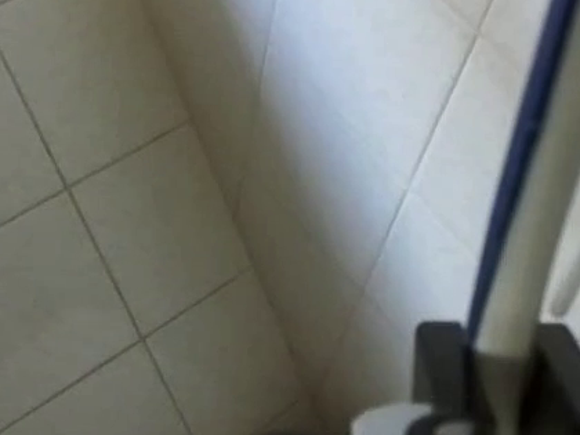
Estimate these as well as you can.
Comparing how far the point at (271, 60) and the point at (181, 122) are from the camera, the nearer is the point at (271, 60).
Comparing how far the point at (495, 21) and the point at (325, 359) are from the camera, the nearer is the point at (495, 21).
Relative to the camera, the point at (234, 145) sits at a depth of 61 cm.
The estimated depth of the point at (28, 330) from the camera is 59 cm.
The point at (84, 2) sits 59 cm from the camera.
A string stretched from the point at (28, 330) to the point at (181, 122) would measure 16 cm.
